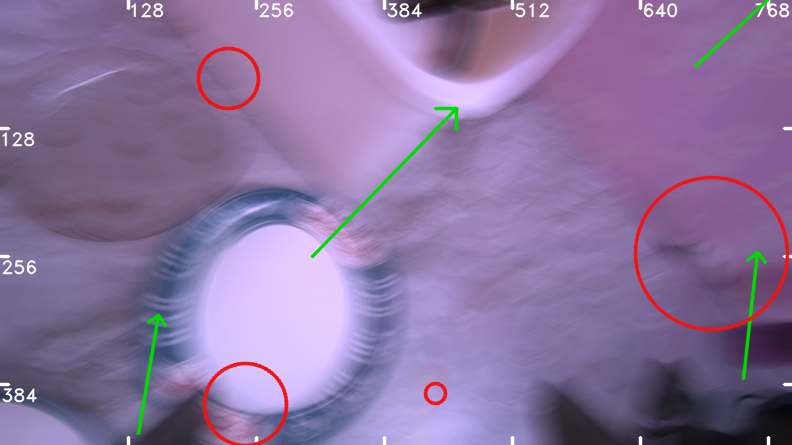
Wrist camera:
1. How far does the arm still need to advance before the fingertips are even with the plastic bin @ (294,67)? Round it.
In the pointing direction, the distance still to close between the jaws and the plastic bin @ (294,67) is 19 cm.
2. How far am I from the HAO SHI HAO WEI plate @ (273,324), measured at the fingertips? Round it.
The distance from the fingertips to the HAO SHI HAO WEI plate @ (273,324) is 19 cm.
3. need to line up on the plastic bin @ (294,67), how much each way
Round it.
To aim the arm at the plastic bin @ (294,67), jog it 6 cm left and 6 cm up.
